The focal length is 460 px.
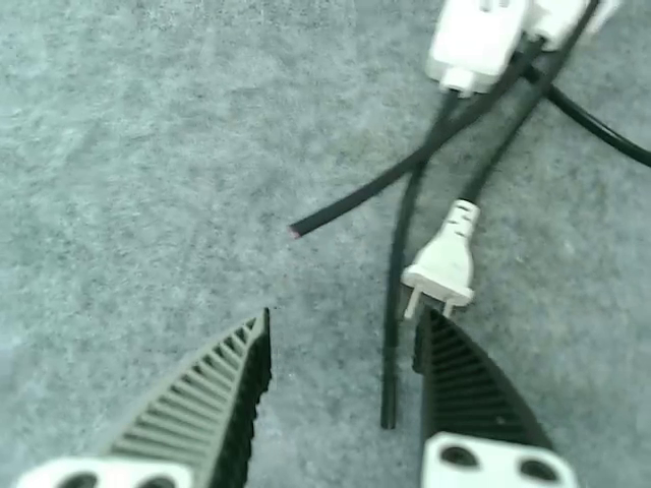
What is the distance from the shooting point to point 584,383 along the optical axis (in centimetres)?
15.4

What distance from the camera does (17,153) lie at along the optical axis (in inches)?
6.23

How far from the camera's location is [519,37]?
0.512 feet

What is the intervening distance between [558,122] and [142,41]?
0.472ft

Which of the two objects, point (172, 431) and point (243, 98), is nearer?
point (172, 431)

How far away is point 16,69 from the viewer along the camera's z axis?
0.162m

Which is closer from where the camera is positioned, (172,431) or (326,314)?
(172,431)

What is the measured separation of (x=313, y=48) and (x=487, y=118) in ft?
0.212

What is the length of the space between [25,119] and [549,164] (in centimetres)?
17.7

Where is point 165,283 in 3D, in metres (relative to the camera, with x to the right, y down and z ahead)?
(-0.050, 0.014, 0.152)

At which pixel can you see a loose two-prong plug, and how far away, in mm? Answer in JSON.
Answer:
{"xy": [442, 266], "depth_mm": 143}

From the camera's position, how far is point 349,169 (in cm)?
15.6

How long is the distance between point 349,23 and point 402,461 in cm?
14.9

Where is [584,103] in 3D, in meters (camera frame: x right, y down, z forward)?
(0.088, -0.045, 0.152)

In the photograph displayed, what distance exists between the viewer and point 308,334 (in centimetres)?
14.9

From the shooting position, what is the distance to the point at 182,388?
0.305ft

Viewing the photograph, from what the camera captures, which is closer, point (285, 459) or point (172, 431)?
point (172, 431)

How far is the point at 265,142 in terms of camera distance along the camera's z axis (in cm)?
15.6
